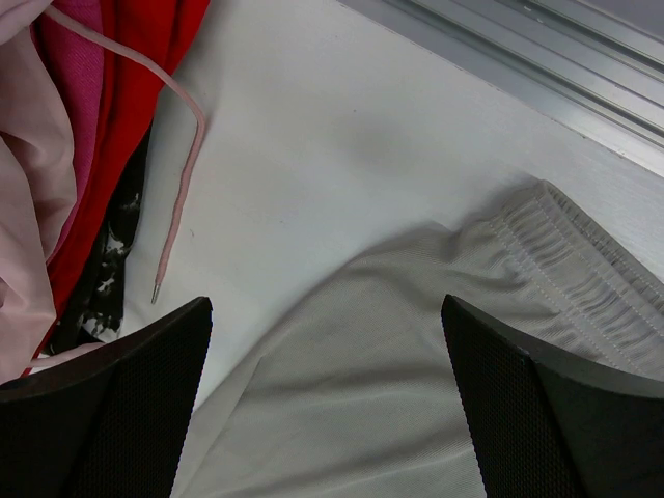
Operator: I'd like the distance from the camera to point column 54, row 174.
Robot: 19.4 cm
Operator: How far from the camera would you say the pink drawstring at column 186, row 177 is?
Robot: 28.9 cm
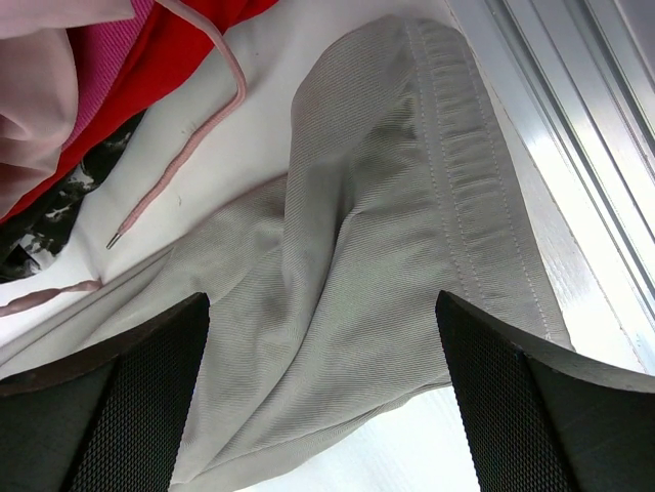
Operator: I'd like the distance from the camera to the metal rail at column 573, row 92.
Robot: 19.0 cm
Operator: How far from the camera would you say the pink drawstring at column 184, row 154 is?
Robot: 23.3 cm
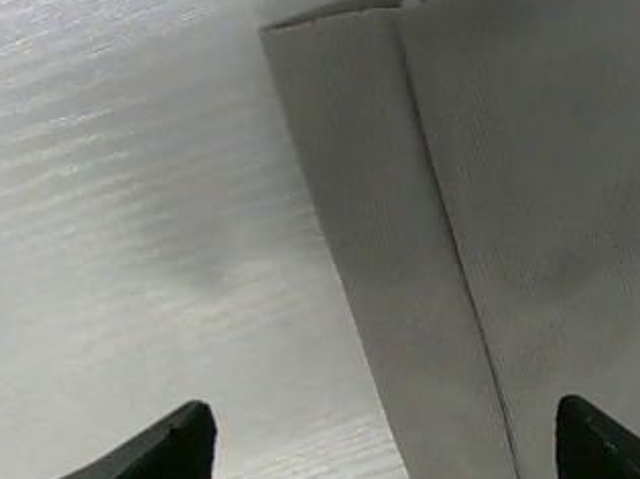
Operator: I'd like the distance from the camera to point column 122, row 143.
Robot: 15.7 cm
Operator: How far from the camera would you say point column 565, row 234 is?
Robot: 16.7 cm
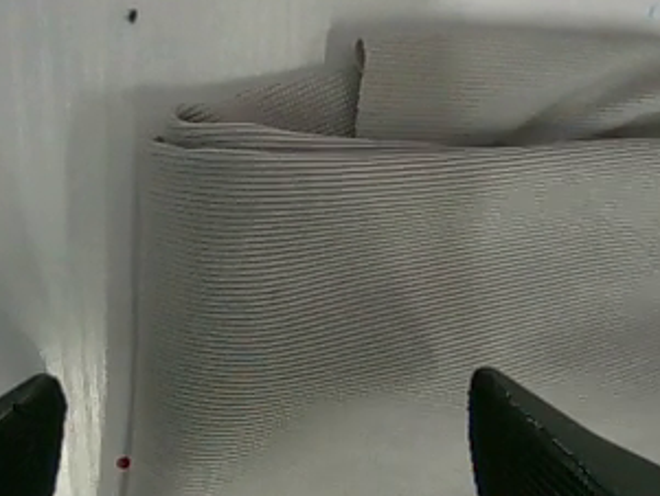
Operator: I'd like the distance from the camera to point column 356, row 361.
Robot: 16.2 cm
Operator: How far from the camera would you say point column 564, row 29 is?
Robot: 19.3 cm
